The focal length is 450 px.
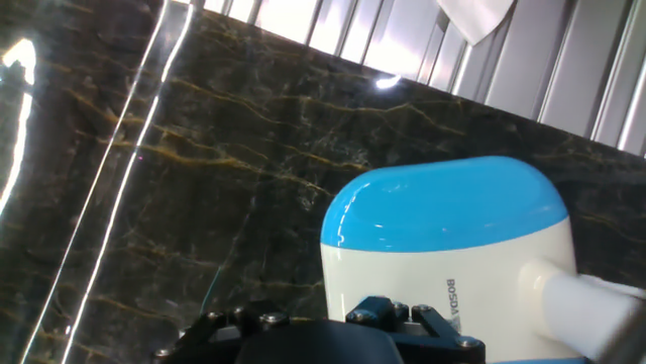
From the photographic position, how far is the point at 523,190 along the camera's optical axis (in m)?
0.29

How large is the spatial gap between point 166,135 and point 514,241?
23.0 centimetres

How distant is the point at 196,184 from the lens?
300 mm

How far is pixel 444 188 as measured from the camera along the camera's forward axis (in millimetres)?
286

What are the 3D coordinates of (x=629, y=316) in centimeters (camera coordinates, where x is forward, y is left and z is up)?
(19.4, -12.9, -5.9)

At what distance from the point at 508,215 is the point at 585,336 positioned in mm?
84

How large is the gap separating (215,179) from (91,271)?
0.10 m

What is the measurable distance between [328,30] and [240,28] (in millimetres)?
58

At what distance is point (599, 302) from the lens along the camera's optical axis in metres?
0.21

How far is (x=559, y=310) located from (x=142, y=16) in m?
0.30

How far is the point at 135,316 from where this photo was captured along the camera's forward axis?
297 mm

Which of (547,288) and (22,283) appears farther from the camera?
(22,283)

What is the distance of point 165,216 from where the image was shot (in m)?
0.30

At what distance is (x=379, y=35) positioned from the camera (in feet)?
1.01

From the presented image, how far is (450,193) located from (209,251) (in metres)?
0.16

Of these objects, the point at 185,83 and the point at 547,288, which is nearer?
the point at 547,288

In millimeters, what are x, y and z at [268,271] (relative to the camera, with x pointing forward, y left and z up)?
(303, 38, -62)

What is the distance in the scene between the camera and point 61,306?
0.971ft

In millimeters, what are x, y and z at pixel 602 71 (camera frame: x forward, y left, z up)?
(316, -190, 73)

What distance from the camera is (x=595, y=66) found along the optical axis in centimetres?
31.5

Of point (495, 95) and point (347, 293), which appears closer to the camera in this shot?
point (347, 293)
